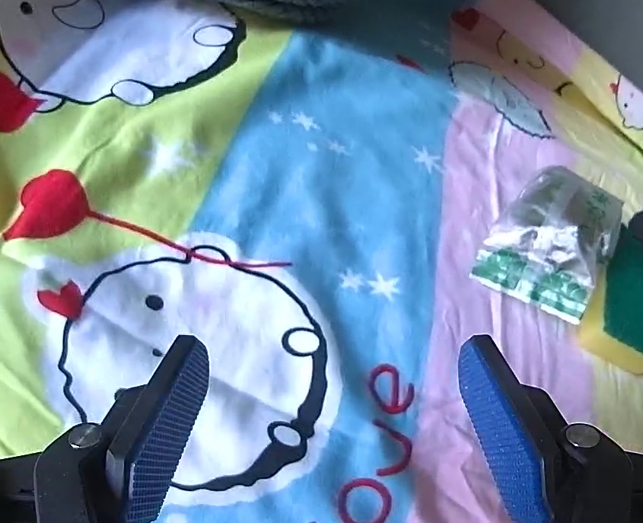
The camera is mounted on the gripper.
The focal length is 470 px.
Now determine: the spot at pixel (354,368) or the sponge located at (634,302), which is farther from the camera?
The sponge located at (634,302) is more distant.

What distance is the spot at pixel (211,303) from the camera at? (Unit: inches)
Maybe 7.1 in.

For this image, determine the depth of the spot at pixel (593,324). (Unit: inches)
Somewhere near 9.4 in.

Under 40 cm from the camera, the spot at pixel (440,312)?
yes

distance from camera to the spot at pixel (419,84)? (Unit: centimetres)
It's 28.5 cm away.

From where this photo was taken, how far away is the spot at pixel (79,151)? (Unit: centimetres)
It's 18.3 cm away.

